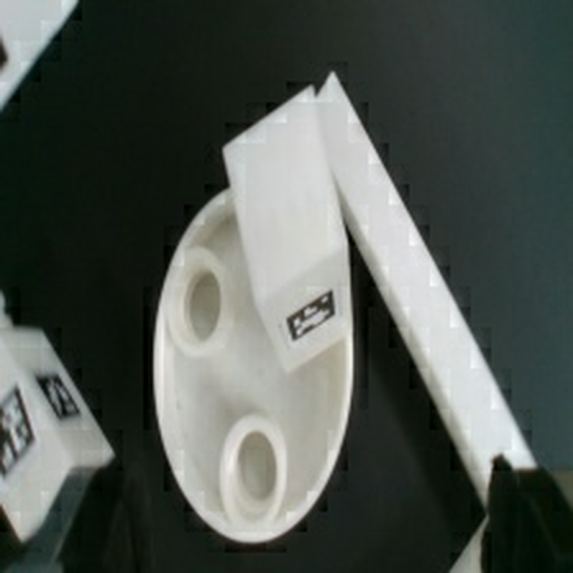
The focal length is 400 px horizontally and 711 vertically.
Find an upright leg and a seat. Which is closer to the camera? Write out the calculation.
Upright leg: pixel (287, 205), depth ≈ 14.2 cm
Seat: pixel (193, 384), depth ≈ 22.3 cm
Compare the depths: 14.2 < 22.3
Closer: upright leg
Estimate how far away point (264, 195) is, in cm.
14.3
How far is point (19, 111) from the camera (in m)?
0.251
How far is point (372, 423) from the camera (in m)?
0.225
